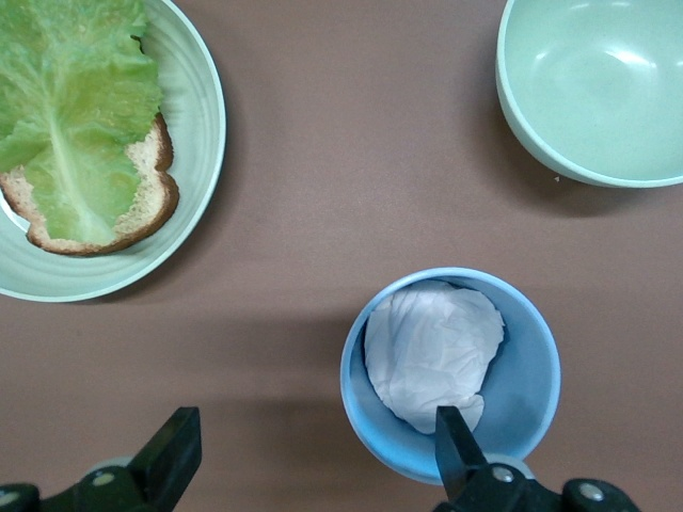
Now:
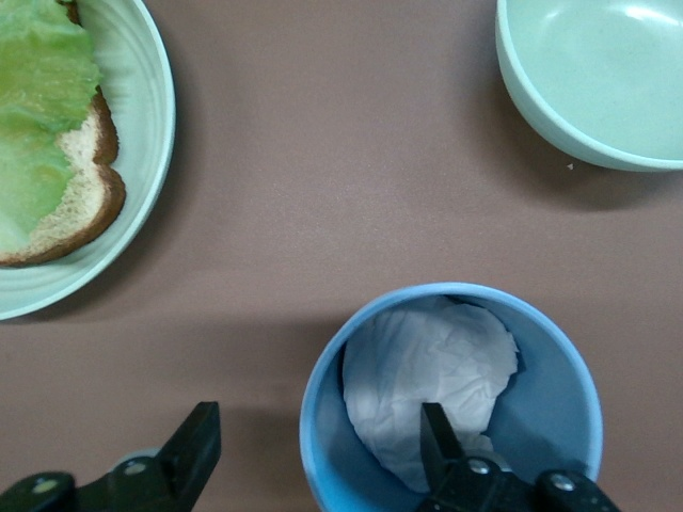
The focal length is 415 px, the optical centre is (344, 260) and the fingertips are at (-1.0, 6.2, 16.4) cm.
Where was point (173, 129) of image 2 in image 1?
[224, 142]
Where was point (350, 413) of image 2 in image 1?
[370, 376]
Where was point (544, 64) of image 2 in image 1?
[537, 93]
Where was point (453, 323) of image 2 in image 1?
[454, 304]
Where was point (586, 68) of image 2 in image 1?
[572, 96]
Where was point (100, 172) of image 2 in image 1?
[161, 177]
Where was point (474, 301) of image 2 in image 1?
[471, 285]
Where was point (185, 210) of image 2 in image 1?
[229, 210]
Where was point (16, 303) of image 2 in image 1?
[88, 287]
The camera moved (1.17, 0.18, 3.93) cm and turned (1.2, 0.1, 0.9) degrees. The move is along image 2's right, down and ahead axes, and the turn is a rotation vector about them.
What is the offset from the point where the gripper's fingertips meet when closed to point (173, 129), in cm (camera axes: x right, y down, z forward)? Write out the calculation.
Match in image 1: (224, 142)
Lens distortion: small
Without the rotation = (224, 142) rotated by (-1.2, -0.1, -0.9) degrees = (222, 153)
Parallax in x = 222 - 173 = 49 px
Pixels from centre = 222 - 344 = -122 px
Depth = (focal length × move right - pixels from centre × move ahead) / parallax = (415 × 1.17 - (-122) × 3.93) / 49 = (485.55 - (-479.46)) / 49 = 965.01 / 49 = 19.7 cm
Right of the camera = (x - centre x) × depth / focal length = (173 - 344) × 19.7 / 415 = -8.1 cm
Down from the camera = (y - centre y) × depth / focal length = (129 - 260) × 19.7 / 415 = -6.2 cm
Offset = (right, down, depth) - fingertips = (-8.1, -6.2, 19.7) - (-1.0, 6.2, 16.4) = (-7.1, -12.4, 3.3) cm
Between the fingers? no
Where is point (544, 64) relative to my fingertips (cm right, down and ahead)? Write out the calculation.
Match in image 1: (537, 93)
Lens distortion: small
Without the rotation = (537, 93) rotated by (-1.2, -0.1, -0.9) degrees = (532, 100)
Parallax in y = 100 - 64 = 36 px
Pixels from centre = 100 - 260 = -160 px
Depth = (focal length × move down - pixels from centre × move ahead) / parallax = (415 × 0.18 - (-160) × 3.93) / 36 = (74.7 - (-628.8)) / 36 = 703.5 / 36 = 19.5 cm
Right of the camera ≈ 9.6 cm
Down from the camera ≈ -9.4 cm
Offset = (right, down, depth) - fingertips = (9.6, -9.4, 19.5) - (-1.0, 6.2, 16.4) = (10.6, -15.6, 3.1) cm
Between the fingers? no
